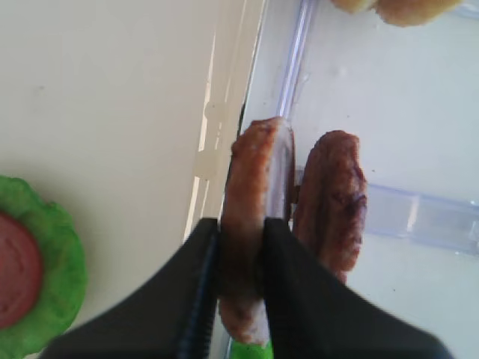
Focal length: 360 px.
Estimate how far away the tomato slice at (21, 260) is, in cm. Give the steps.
Real size ≈ 6.0 cm
Endpoints: (21, 224), (21, 318)
Apparent size = 318 - 224 = 94 px
Depth = focal length × real size / apparent size = 360 × 6.0 / 94 = 23.0 cm
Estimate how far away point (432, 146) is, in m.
0.240
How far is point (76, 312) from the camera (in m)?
0.235
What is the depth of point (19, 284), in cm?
22.5
